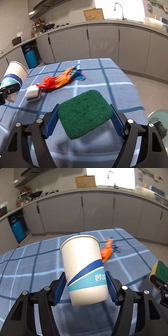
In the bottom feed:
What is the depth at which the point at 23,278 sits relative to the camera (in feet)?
0.742

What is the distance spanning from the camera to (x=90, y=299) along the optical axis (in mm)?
75

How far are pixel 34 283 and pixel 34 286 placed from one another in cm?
1.3

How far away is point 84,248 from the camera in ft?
0.323

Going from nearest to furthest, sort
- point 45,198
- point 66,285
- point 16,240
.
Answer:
point 66,285, point 45,198, point 16,240

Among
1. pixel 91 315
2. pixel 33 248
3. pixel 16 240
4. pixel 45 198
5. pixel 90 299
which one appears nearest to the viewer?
pixel 90 299

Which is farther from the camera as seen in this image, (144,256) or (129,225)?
(129,225)

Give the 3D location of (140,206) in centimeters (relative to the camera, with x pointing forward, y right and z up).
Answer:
(75.8, 78.7, 64.0)

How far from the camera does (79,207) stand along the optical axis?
40.03 inches

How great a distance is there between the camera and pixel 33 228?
1.434 metres

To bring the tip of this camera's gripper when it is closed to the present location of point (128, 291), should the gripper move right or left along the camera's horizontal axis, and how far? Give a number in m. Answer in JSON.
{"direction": "right", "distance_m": 0.042}

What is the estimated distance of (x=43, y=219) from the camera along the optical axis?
1.250 meters

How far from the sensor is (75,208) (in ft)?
3.401

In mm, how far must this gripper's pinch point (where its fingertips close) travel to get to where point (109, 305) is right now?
119

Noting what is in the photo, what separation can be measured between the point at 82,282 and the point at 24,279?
0.270 metres

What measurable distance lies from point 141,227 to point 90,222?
816 millimetres

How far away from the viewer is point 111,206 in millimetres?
901

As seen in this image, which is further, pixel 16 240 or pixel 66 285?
pixel 16 240

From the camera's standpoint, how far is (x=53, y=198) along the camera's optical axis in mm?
955

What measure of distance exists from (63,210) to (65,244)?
1195 mm

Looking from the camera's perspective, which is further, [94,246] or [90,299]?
[94,246]

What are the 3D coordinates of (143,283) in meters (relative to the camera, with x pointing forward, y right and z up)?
(0.185, 0.184, -0.097)

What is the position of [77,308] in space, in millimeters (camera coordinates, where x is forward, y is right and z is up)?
(159, -16, -137)

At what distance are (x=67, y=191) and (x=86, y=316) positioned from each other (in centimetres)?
125.2

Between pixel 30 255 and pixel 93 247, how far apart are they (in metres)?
0.341

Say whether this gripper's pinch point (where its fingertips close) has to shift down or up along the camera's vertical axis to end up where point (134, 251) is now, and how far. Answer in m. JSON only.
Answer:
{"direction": "up", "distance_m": 0.039}

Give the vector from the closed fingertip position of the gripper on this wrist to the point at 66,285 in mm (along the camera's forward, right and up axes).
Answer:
(79, -51, -57)
